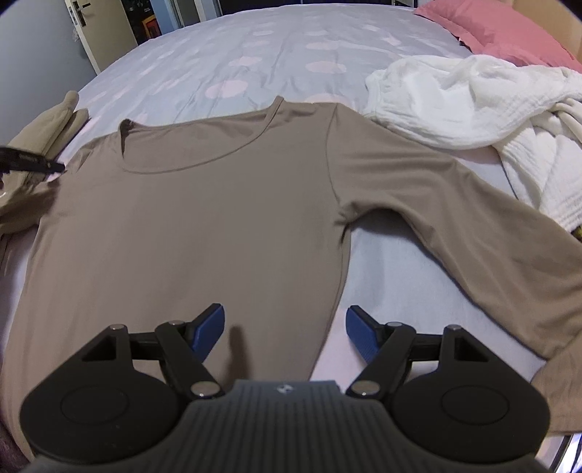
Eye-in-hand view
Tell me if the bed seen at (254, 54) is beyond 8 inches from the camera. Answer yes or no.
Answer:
yes
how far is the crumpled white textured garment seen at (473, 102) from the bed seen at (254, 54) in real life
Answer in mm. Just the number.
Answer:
453
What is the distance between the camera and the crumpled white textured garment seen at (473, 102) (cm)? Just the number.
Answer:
24.4
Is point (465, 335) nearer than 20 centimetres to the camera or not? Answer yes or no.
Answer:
yes
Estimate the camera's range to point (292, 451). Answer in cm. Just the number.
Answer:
3.9
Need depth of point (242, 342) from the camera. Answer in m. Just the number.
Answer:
0.168
